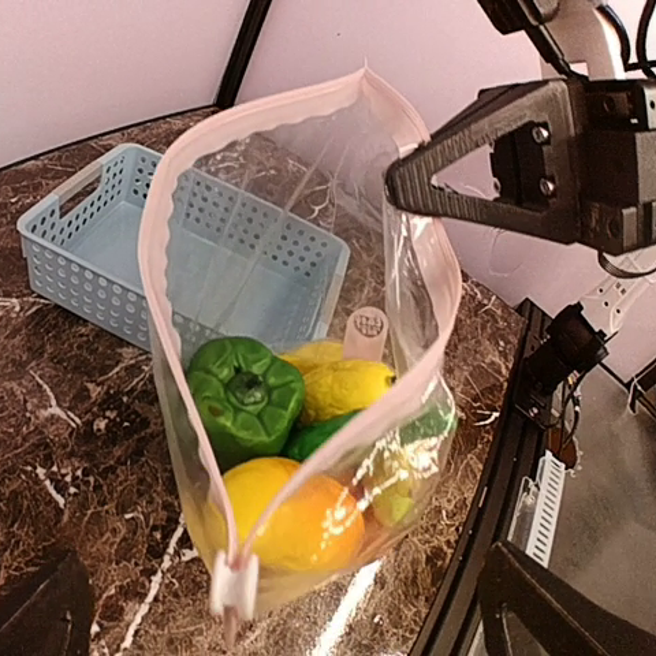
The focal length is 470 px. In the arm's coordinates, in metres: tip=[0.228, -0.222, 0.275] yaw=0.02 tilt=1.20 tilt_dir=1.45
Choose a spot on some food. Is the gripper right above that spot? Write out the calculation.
Food: at (248, 392)
Where the gripper would land: (156, 646)
Gap right in the image ~ 0.017 m
Gap up in the image ~ 0.124 m
Image right, in the arm's axes = (cos(yaw), sin(yaw)) = (cos(0.02), sin(0.02)) = (1.000, 0.020)
Image up, in the arm's axes = (-sin(yaw), cos(yaw)) = (-0.020, 1.000)
Move = gap right * image right + gap up * image up = 0.017 * (1.000, 0.020) + 0.124 * (-0.020, 1.000) = (0.015, 0.124) m
New position = tip + move = (0.228, -0.222) + (0.015, 0.124) = (0.243, -0.098) m
Distance to move = sqrt(0.015**2 + 0.124**2) = 0.125 m
Lined up (within 0.02 m)? 0.125 >= 0.02, so no
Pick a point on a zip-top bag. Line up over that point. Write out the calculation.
Zip-top bag: at (308, 403)
Where the gripper would land: (156, 646)
Gap right in the image ~ 0.058 m
Gap up in the image ~ 0.133 m
Image right, in the arm's axes = (cos(yaw), sin(yaw)) = (cos(0.02), sin(0.02)) = (1.000, 0.020)
Image up, in the arm's axes = (-sin(yaw), cos(yaw)) = (-0.020, 1.000)
Move = gap right * image right + gap up * image up = 0.058 * (1.000, 0.020) + 0.133 * (-0.020, 1.000) = (0.055, 0.134) m
New position = tip + move = (0.228, -0.222) + (0.055, 0.134) = (0.283, -0.088) m
Distance to move = sqrt(0.055**2 + 0.134**2) = 0.145 m
Lined up before moving (within 0.02 m)? 0.145 >= 0.02, so no
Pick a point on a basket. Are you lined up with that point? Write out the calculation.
Basket: at (74, 267)
Where the gripper would land: (156, 646)
Gap right in the image ~ -0.123 m
Gap up in the image ~ 0.275 m
Image right, in the arm's axes = (cos(yaw), sin(yaw)) = (cos(0.02), sin(0.02)) = (1.000, 0.020)
Image up, in the arm's axes = (-sin(yaw), cos(yaw)) = (-0.020, 1.000)
Move = gap right * image right + gap up * image up = -0.123 * (1.000, 0.020) + 0.275 * (-0.020, 1.000) = (-0.129, 0.273) m
New position = tip + move = (0.228, -0.222) + (-0.129, 0.273) = (0.099, 0.051) m
Distance to move = sqrt((-0.129)**2 + 0.273**2) = 0.302 m
Lined up (within 0.02 m)? 0.302 >= 0.02, so no
